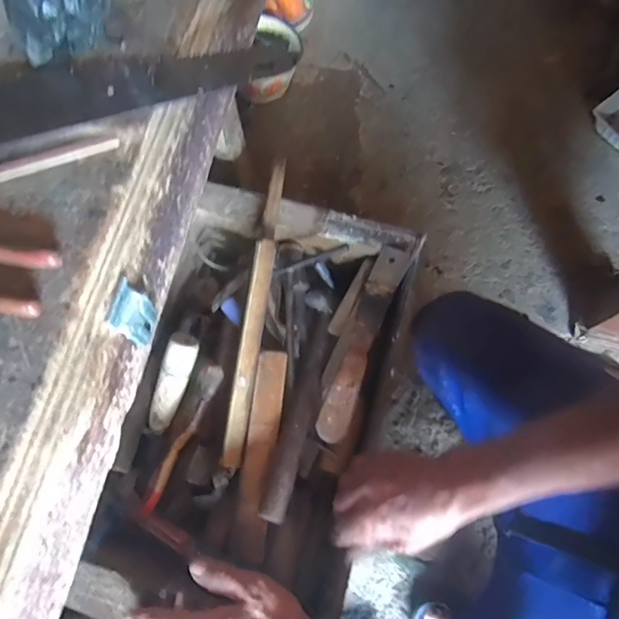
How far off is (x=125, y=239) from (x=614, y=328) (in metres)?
0.738

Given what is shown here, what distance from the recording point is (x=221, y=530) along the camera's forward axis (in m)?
0.529

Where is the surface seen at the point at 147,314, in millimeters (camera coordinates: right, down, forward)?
(-133, 4, 364)

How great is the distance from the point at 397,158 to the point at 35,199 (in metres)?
0.703

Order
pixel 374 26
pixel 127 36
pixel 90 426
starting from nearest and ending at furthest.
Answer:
pixel 90 426
pixel 127 36
pixel 374 26

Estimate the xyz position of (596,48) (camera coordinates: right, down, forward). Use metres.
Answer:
(0.583, -0.530, 0.899)

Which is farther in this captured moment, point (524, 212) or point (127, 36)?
point (524, 212)

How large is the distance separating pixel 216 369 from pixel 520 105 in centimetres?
97.7

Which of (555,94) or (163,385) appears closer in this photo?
(163,385)

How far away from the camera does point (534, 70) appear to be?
100.2cm

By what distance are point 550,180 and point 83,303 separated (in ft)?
2.896

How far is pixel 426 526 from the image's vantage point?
15.39 inches

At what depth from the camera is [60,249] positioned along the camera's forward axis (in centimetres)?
31.8

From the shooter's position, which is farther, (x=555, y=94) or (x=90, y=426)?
(x=555, y=94)

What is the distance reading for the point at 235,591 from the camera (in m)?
0.405

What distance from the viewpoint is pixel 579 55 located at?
930 mm

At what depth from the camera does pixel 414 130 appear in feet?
2.920

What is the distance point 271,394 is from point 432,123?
2.187ft

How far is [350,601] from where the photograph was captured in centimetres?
63.7

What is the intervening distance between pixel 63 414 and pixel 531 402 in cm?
43.4

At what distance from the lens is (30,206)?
0.339m

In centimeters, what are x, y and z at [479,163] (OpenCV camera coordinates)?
(33.9, -29.2, 88.4)

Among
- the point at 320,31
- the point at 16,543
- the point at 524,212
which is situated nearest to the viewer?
the point at 16,543
